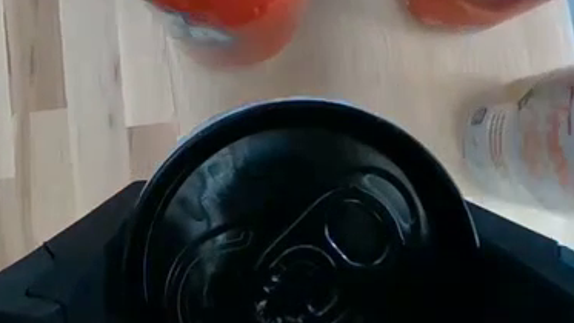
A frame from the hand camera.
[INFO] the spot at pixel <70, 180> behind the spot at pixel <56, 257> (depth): 304 millimetres
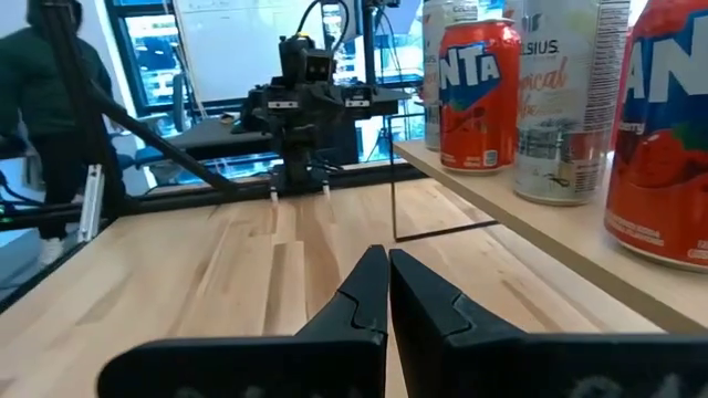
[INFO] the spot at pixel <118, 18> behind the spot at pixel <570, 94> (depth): 2974 millimetres
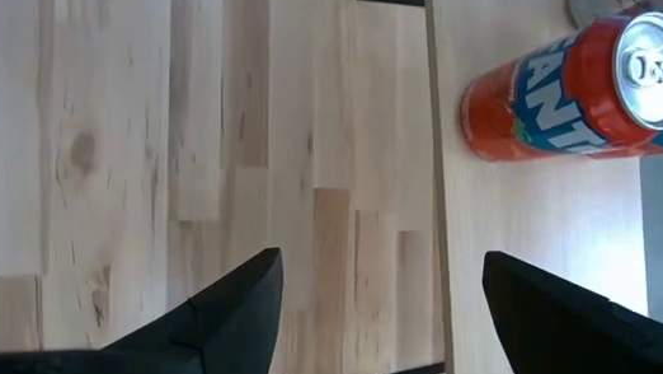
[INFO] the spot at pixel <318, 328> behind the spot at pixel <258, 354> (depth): 323 millimetres
